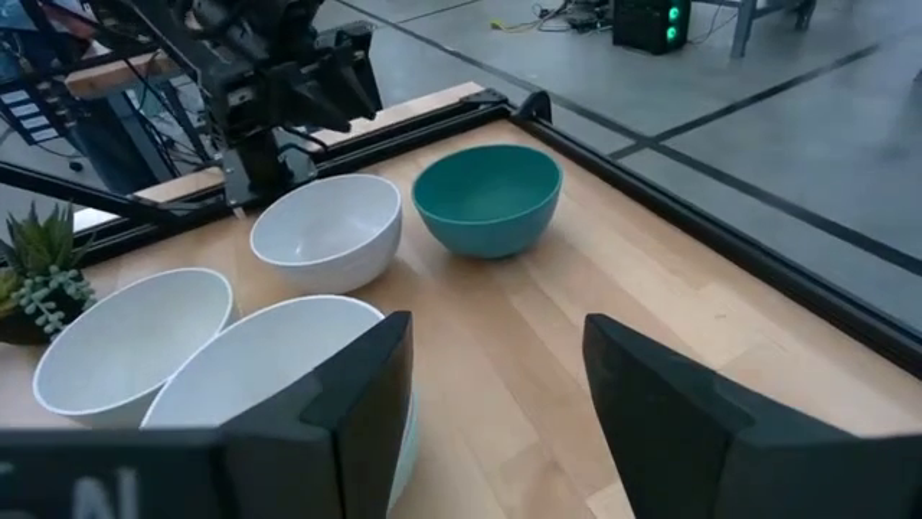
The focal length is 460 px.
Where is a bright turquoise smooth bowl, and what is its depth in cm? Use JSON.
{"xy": [487, 192], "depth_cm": 53.7}
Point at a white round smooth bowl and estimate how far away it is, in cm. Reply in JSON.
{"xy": [117, 353], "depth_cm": 40.0}
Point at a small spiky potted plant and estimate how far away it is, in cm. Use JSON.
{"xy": [46, 300], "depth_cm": 46.0}
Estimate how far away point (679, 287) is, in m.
0.41
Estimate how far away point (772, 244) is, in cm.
172.9
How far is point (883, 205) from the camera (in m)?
1.79
